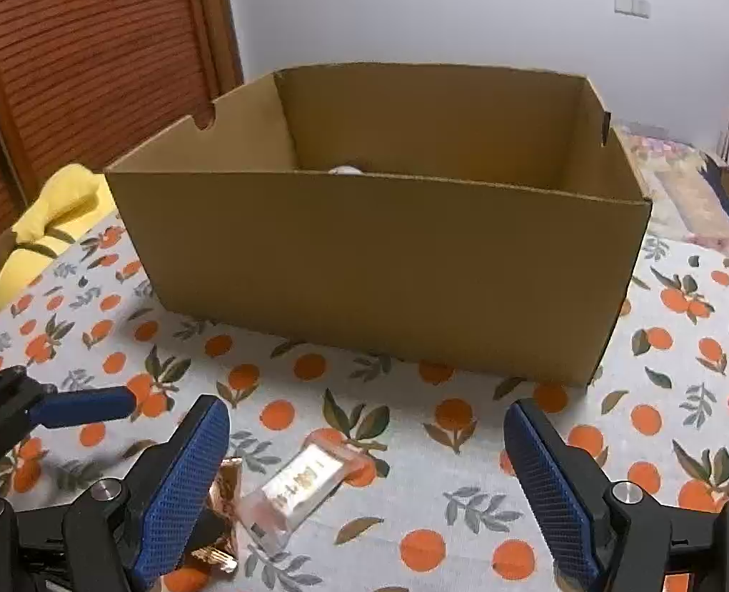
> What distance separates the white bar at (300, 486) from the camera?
Roughly 191 mm
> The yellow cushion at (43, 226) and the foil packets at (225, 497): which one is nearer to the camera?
The foil packets
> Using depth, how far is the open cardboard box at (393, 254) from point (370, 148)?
Roughly 249 mm
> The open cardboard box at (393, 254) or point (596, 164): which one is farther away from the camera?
Point (596, 164)
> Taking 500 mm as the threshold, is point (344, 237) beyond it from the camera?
No
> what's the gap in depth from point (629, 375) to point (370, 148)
Roughly 190 mm
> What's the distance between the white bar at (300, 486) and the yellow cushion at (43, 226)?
Roughly 659 mm
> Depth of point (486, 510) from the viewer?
Roughly 186 mm
